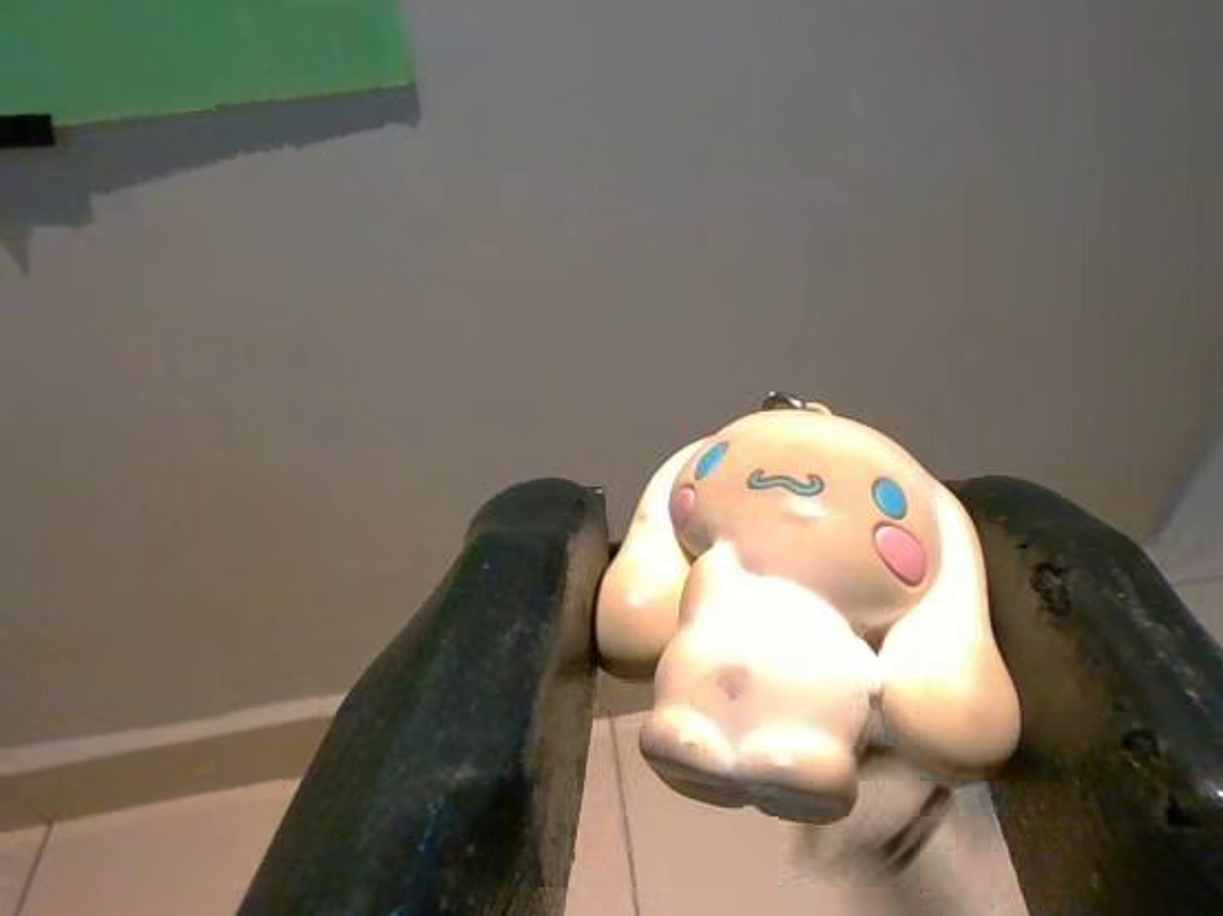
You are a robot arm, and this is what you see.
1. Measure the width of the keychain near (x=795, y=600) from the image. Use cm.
3.8 centimetres wide.
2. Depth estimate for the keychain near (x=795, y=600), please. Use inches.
Roughly 3.0 inches from the viewpoint.
